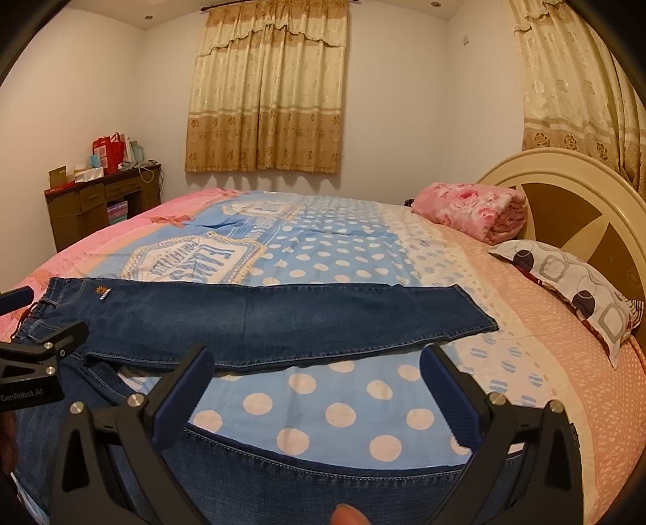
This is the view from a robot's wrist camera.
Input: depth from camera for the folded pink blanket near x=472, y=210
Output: Roughly 0.905 m
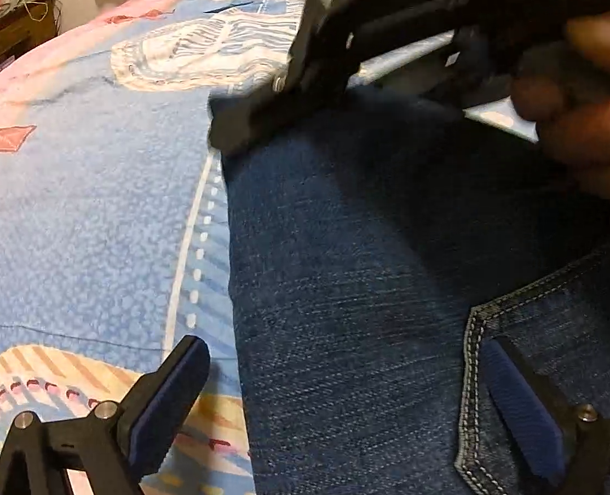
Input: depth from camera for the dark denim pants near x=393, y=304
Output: Roughly 0.113 m
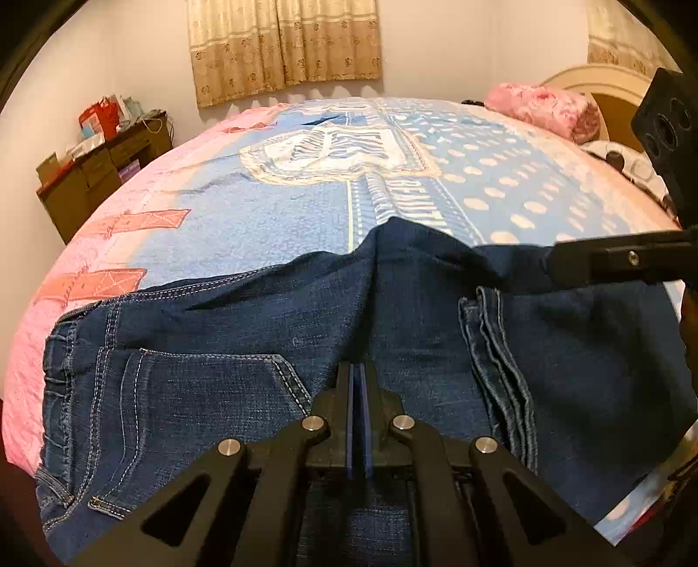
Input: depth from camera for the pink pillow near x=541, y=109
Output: Roughly 0.721 m
